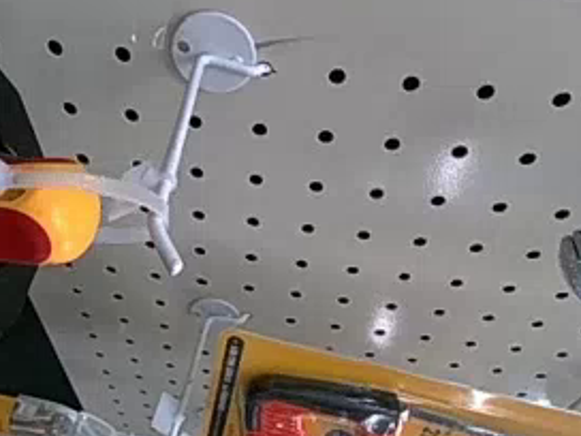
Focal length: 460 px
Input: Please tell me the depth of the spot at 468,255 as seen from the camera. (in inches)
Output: 10 inches
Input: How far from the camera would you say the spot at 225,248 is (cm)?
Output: 26 centimetres
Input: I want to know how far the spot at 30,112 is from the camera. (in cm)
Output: 20 centimetres
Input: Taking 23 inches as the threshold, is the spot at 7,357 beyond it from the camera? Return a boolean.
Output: false
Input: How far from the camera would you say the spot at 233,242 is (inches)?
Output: 10 inches
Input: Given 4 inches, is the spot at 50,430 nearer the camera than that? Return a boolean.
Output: false
